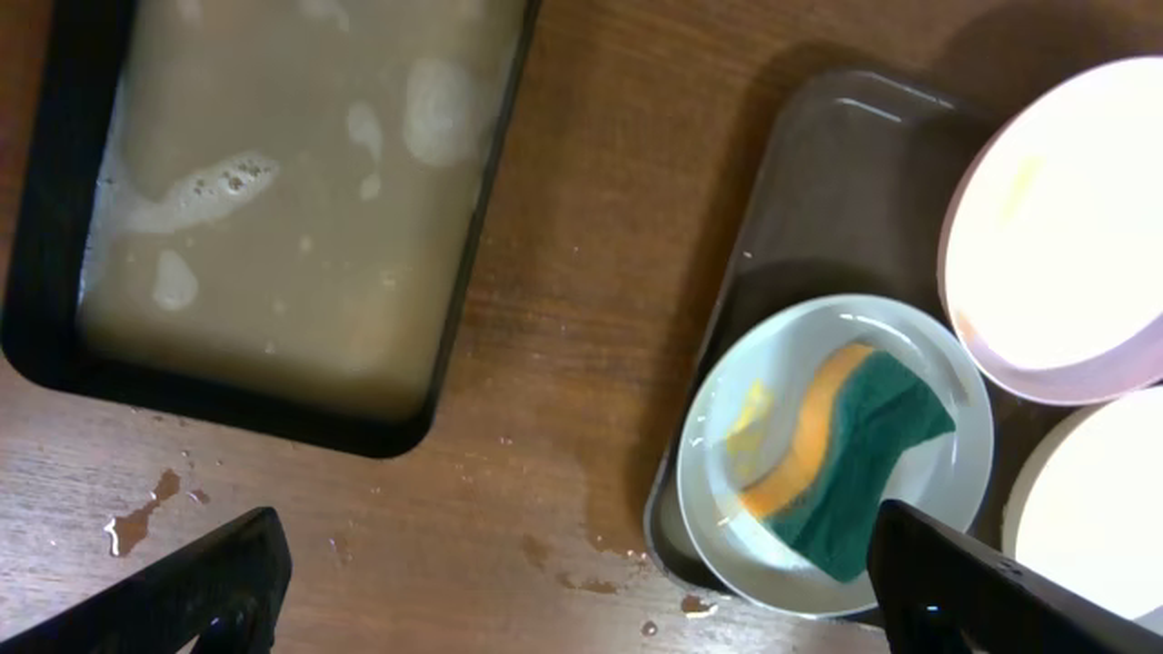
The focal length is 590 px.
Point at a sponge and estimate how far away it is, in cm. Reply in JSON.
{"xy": [874, 411], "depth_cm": 31.4}
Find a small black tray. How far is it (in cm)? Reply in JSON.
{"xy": [91, 35], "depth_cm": 25.3}
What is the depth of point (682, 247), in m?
0.322
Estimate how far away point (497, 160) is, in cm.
29.6
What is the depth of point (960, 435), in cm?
34.6
